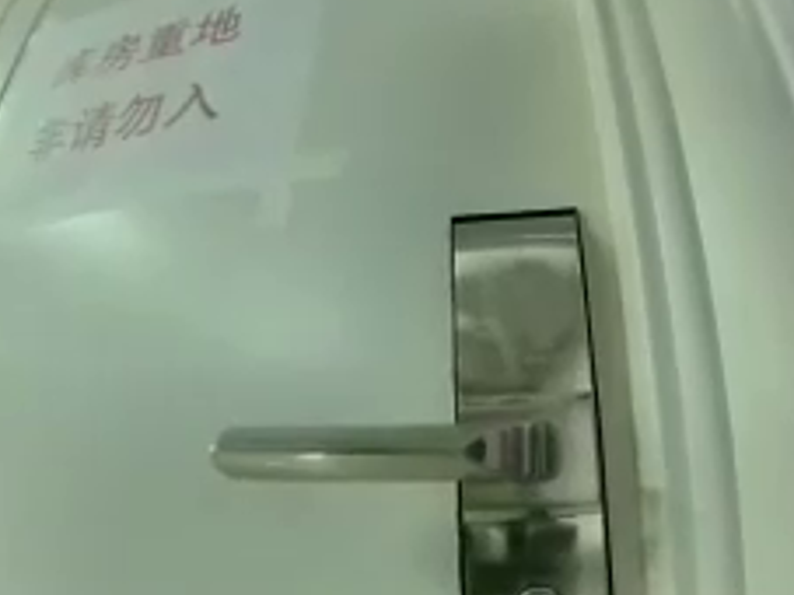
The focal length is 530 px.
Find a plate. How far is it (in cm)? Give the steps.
Pixel: (522, 386)
Edge pixels: (461, 418), (597, 412)
Apparent size = √((597 − 461)² + (418 − 412)²) = 136 px
True size ≈ 6.2 cm
Distance from the camera = focal length × true size ÷ apparent size = 530 × 6.2 ÷ 136 = 24.2 cm
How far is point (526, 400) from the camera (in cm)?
23.9
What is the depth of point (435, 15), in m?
0.320
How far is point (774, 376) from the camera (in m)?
0.196
